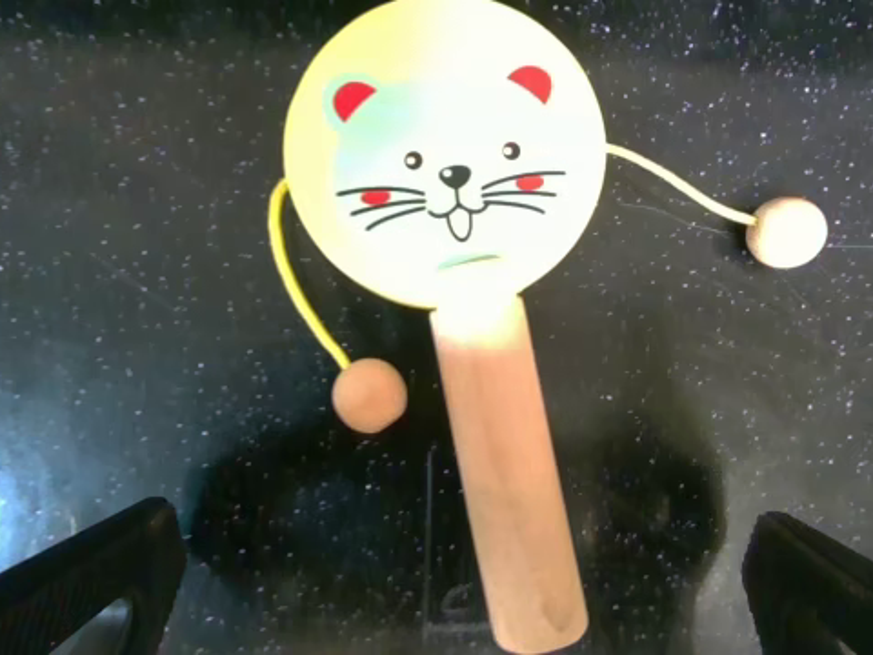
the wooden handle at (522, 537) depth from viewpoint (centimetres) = 9
